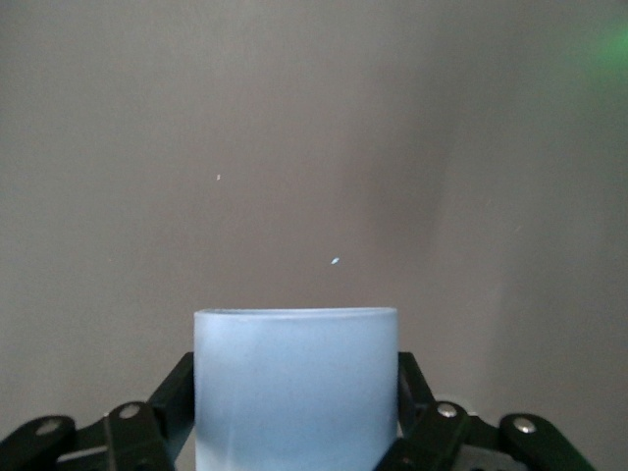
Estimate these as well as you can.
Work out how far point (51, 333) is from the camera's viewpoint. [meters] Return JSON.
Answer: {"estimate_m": 0.392}
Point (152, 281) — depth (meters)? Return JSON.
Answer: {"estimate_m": 0.400}
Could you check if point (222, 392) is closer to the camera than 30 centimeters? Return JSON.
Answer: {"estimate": true}
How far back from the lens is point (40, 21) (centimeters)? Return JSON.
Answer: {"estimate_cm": 37.9}
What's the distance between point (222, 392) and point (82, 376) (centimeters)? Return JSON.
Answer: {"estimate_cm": 36.7}
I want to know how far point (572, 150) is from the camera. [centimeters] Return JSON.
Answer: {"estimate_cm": 44.4}
